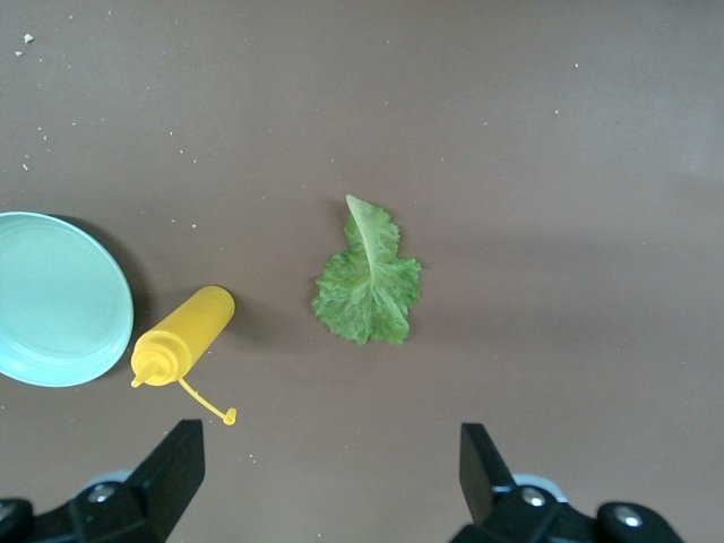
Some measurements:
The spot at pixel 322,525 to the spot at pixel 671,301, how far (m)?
0.517 m
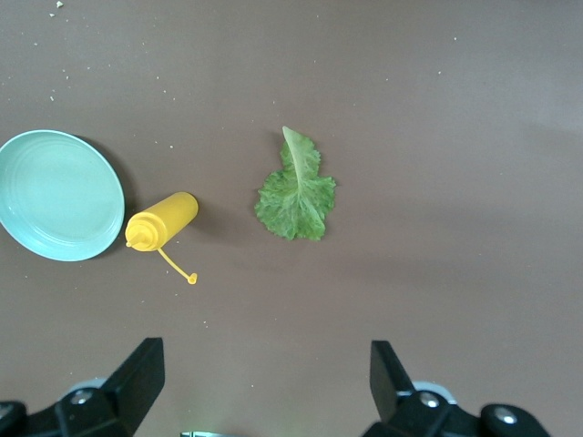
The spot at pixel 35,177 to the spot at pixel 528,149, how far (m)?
0.735 m
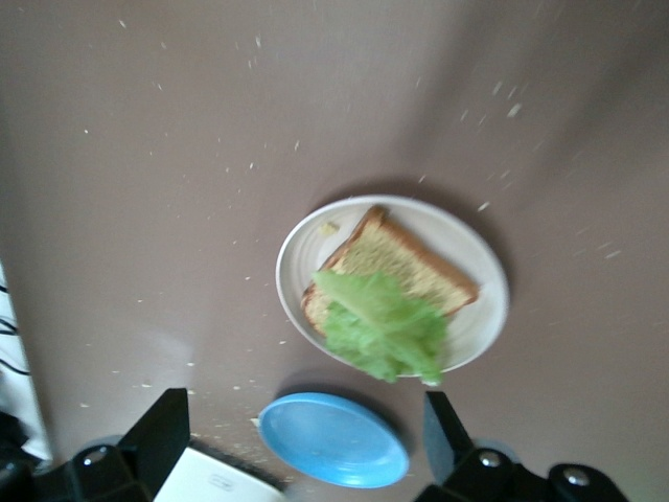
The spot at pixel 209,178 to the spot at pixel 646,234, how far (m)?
0.347 m
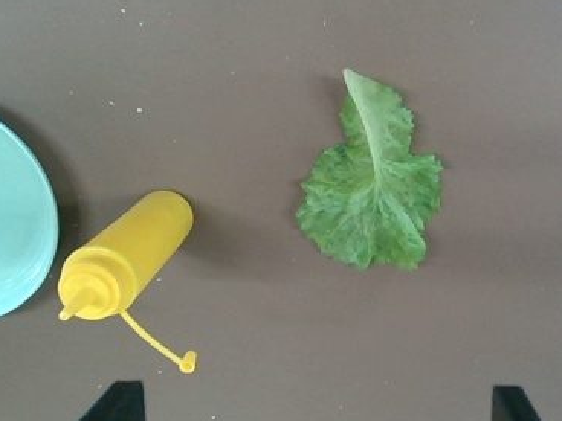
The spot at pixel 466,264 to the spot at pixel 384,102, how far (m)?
0.163 m
